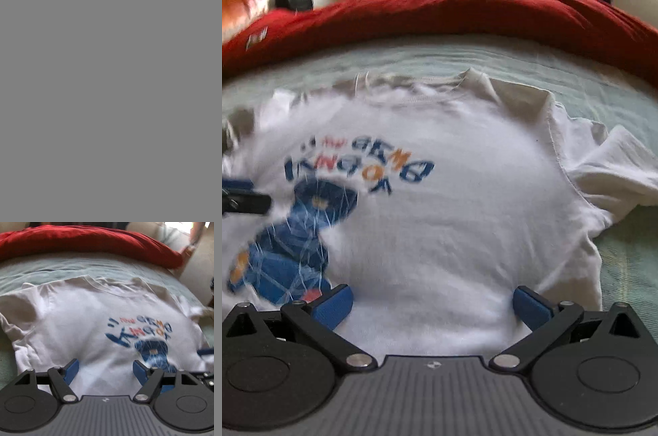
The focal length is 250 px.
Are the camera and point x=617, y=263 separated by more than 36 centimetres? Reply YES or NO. NO
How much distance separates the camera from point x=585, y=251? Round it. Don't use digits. fourteen centimetres
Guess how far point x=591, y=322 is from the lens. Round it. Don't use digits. seven centimetres
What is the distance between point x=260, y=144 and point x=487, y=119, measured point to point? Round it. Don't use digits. twenty-seven centimetres
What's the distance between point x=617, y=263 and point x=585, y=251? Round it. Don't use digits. three centimetres
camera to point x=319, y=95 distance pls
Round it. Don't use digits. thirty-one centimetres
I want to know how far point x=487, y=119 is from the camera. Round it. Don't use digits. twenty-three centimetres
